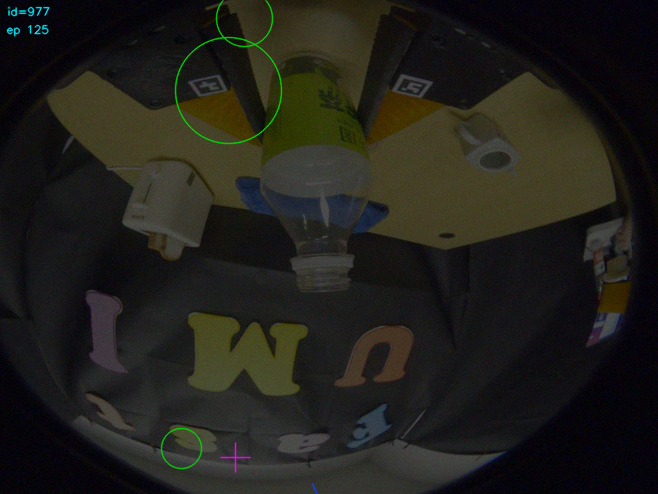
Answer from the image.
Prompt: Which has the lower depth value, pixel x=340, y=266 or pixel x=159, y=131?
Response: pixel x=340, y=266

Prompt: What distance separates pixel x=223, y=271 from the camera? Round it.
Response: approx. 0.55 m

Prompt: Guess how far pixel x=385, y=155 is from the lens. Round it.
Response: approx. 0.31 m

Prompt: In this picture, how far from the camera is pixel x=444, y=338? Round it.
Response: approx. 0.93 m

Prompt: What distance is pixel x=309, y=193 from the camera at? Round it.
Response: approx. 0.10 m

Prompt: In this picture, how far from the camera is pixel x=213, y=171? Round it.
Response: approx. 0.39 m

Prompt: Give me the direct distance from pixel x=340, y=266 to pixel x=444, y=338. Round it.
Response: approx. 1.15 m

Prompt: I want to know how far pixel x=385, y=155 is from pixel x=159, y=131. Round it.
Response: approx. 0.38 m

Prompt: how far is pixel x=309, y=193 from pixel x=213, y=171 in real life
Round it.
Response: approx. 0.40 m

